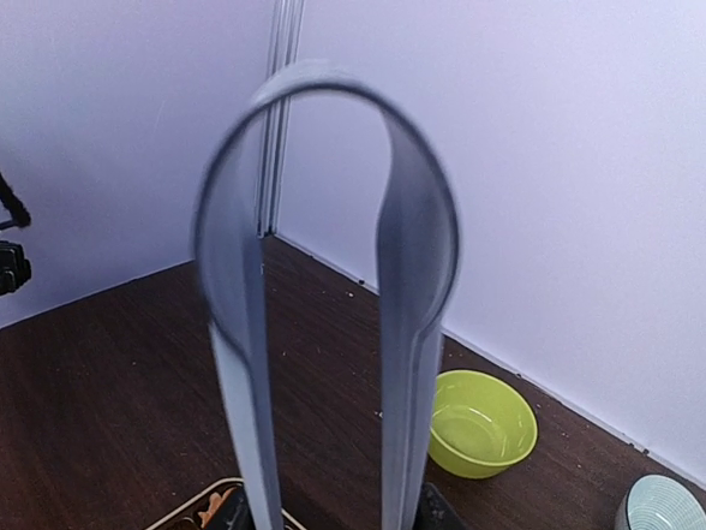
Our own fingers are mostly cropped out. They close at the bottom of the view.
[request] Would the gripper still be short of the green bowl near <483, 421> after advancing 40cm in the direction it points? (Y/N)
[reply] N
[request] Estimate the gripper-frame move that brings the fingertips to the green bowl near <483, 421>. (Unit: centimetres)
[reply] Right: 15.1cm, down: 18.3cm, forward: 22.2cm
